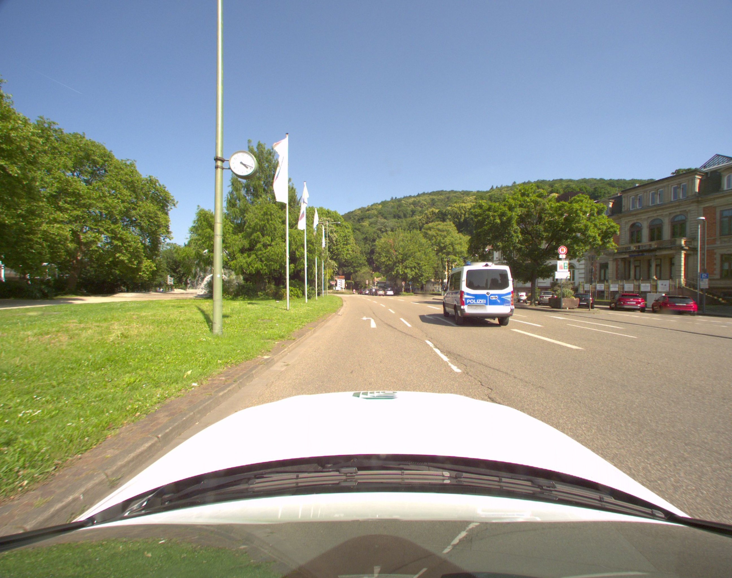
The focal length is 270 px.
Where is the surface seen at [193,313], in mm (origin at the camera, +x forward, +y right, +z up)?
(10988, -7111, -1048)

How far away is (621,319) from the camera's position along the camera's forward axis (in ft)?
44.3

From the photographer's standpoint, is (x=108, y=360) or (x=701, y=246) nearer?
(x=108, y=360)

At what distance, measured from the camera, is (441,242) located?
246 feet

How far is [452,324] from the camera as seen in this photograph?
11.0m

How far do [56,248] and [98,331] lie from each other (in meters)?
25.3

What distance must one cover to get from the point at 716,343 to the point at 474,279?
6.81 meters

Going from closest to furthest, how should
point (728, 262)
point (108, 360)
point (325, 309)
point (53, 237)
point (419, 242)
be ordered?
1. point (108, 360)
2. point (325, 309)
3. point (53, 237)
4. point (728, 262)
5. point (419, 242)

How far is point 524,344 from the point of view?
721cm

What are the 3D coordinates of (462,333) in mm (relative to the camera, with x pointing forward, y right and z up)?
(8910, 2965, -1470)

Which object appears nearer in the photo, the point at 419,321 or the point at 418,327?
the point at 418,327

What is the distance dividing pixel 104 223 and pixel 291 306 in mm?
28314

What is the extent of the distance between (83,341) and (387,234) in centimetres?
5784

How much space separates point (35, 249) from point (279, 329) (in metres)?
26.8

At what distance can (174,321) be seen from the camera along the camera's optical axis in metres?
8.60

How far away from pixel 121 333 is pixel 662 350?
1265cm

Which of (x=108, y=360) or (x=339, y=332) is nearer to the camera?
(x=108, y=360)

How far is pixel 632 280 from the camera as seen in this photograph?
3065 cm

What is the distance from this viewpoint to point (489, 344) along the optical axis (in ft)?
23.3

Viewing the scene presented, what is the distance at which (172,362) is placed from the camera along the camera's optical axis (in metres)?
4.93

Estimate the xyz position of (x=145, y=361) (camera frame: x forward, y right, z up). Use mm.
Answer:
(4849, -3992, -1292)

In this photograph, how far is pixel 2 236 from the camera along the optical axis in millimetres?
18973

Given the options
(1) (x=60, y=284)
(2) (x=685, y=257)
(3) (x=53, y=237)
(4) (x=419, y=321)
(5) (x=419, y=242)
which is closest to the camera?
(4) (x=419, y=321)
